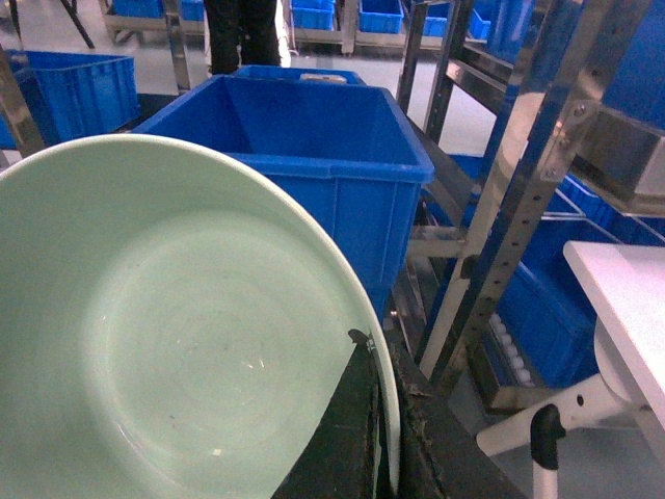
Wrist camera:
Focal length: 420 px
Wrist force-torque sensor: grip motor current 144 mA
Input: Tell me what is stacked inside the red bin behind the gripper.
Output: The bin is blue, not red.
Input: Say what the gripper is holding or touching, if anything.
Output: The gripper is holding a pale green, round dish by its rim.
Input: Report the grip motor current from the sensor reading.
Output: The grip motor current is 144 mA.
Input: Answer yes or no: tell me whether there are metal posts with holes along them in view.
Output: Yes, there are metal posts with rows of holes in view.
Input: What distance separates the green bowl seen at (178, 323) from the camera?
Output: 12.8 cm from the camera.
